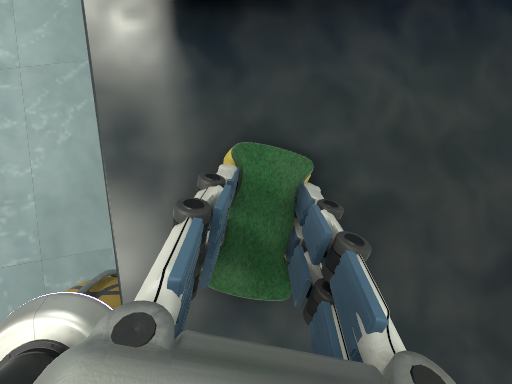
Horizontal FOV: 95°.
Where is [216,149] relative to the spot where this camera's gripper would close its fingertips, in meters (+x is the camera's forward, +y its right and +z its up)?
(0.036, -0.035, 0.051)

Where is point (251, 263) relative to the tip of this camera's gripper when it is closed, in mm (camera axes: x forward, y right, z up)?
(0, -7, -28)

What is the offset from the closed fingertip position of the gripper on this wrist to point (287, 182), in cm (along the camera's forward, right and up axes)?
(0.7, 1.7, 2.3)

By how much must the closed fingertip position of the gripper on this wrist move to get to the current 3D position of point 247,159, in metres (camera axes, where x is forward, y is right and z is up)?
(0.005, -0.009, 0.038)

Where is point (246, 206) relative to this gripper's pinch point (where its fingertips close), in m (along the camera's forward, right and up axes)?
(0.002, -0.010, 0.008)

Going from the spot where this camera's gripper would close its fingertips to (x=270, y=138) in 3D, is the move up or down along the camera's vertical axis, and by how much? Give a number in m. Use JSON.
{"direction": "up", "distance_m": 0.060}

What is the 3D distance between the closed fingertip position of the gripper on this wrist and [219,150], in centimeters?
7.0

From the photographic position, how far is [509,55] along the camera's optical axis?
212 mm

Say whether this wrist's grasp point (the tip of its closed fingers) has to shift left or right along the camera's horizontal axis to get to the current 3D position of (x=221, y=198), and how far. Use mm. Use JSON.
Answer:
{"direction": "left", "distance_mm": 20}

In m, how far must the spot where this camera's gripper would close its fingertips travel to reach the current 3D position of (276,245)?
0.020

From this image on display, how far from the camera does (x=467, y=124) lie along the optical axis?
20.3 centimetres

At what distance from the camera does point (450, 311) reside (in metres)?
0.189

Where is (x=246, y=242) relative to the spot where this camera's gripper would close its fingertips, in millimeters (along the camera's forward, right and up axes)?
(1, -10, -15)

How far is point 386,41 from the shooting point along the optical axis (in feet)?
0.666

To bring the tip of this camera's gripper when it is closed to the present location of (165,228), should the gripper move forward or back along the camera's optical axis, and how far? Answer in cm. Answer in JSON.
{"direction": "forward", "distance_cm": 2.9}

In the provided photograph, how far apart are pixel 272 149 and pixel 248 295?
95 millimetres

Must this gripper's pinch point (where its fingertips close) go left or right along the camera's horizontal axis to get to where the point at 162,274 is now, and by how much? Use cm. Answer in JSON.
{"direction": "left", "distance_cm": 2.9}

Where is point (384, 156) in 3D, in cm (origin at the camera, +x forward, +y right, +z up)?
(19.5, 10.7, 3.0)

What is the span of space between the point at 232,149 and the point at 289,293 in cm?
9.9

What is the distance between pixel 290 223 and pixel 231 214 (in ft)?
0.127
